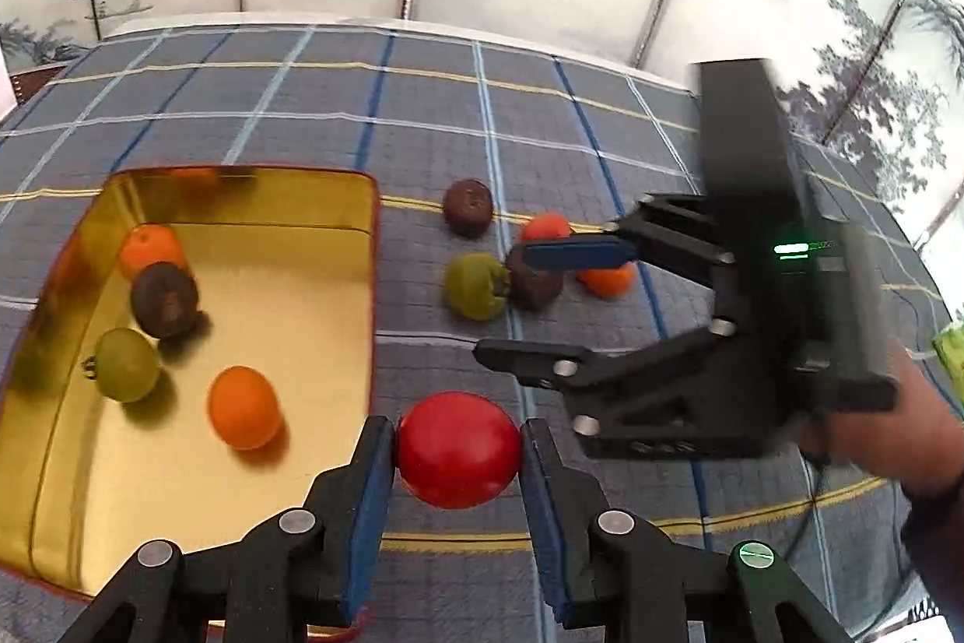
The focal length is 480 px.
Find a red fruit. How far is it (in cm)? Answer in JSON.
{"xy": [457, 447], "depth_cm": 10.4}
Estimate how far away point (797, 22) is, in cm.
66.3
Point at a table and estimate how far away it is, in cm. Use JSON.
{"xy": [529, 121], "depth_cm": 42.5}
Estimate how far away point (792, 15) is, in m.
0.659
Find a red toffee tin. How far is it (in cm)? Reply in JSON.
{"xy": [327, 199], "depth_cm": 27.3}
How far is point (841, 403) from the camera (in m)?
0.110
